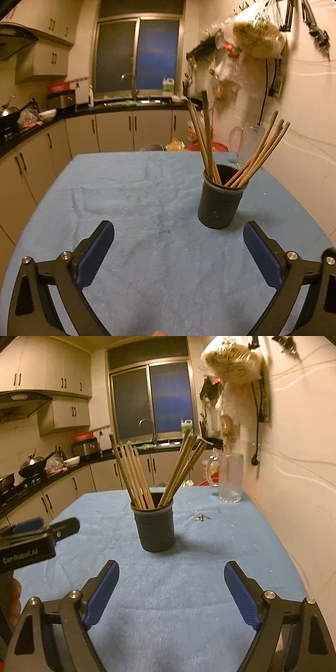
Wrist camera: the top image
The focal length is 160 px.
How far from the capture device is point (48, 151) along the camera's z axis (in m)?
1.046

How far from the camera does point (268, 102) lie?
1.900ft

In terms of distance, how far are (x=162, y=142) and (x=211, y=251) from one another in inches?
54.26

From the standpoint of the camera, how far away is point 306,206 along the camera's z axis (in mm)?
387

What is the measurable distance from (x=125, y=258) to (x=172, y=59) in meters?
2.102

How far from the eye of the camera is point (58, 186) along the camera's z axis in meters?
0.362

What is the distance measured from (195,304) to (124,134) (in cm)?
147.9

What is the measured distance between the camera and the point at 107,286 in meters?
0.164

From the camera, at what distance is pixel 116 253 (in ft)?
0.718

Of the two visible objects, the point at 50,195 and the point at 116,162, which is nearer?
the point at 50,195

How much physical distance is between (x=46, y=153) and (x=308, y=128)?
1613mm

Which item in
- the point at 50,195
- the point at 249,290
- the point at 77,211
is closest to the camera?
the point at 249,290

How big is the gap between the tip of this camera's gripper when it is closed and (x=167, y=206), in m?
0.202

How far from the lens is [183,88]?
68.06 inches

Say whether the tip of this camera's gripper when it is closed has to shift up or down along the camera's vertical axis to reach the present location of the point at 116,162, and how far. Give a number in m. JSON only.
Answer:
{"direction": "up", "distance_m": 0.061}

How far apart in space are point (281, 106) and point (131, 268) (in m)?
0.735

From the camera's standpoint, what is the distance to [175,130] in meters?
1.495

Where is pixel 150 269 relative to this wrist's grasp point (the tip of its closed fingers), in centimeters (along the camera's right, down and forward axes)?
(-3.5, 10.6, 7.1)

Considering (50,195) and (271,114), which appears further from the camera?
(271,114)

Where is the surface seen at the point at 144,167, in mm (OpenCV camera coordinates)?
(-69, -1, 469)

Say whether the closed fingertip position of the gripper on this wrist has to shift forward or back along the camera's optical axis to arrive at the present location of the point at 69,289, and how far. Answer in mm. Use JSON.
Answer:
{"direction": "back", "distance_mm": 85}

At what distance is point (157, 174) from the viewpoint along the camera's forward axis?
0.439 meters

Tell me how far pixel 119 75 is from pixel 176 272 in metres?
2.106

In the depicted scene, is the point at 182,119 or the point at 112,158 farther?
the point at 182,119

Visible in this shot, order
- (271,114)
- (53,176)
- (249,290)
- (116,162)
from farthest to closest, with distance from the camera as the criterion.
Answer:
1. (53,176)
2. (271,114)
3. (116,162)
4. (249,290)

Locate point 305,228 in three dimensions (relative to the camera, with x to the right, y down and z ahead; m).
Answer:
(0.325, 0.139, 0.247)

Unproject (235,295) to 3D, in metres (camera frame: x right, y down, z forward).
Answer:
(0.092, 0.178, 0.153)
